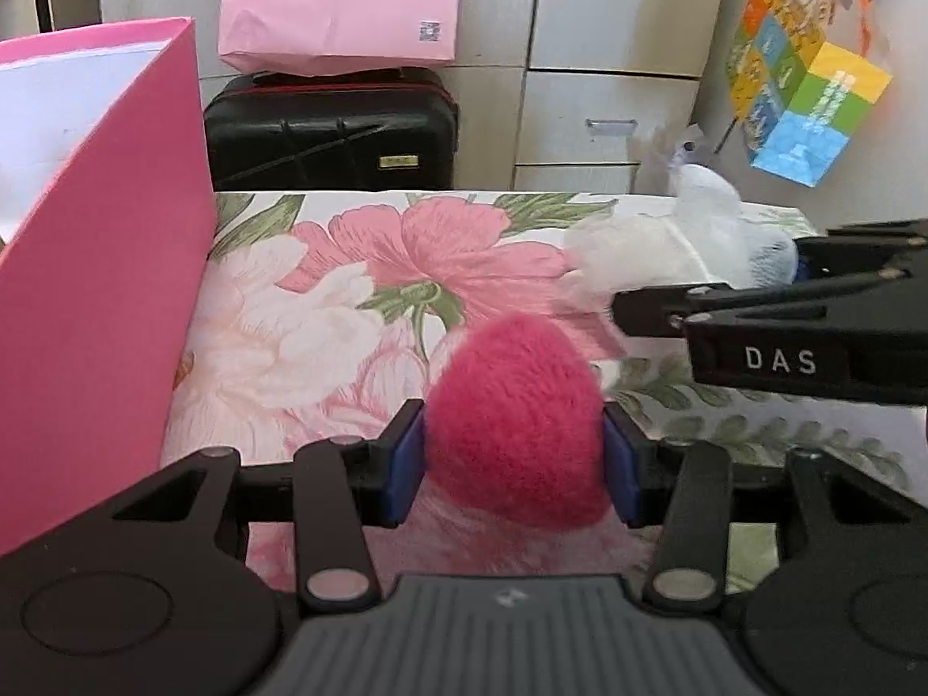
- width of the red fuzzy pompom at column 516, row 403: 42 millimetres
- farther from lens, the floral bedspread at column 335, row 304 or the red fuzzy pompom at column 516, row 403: the floral bedspread
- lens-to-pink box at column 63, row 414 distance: 107 millimetres
